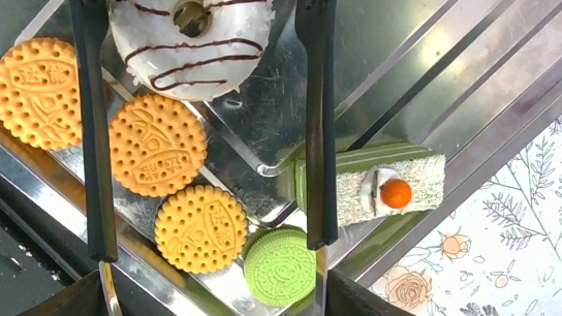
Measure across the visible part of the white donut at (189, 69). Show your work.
Physical size ~ 6.1 cm
Opposite edges: (114, 36), (268, 36)
Apparent size = 268 - 114 = 154 px
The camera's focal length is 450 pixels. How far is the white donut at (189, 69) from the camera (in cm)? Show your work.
Distance = focal length * physical size / apparent size = 450 * 6.1 / 154 = 17.8 cm
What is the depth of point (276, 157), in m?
0.231
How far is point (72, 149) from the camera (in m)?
0.215
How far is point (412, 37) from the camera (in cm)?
22.1
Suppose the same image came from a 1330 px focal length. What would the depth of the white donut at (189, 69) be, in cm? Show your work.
Distance = focal length * physical size / apparent size = 1330 * 6.1 / 154 = 52.7 cm
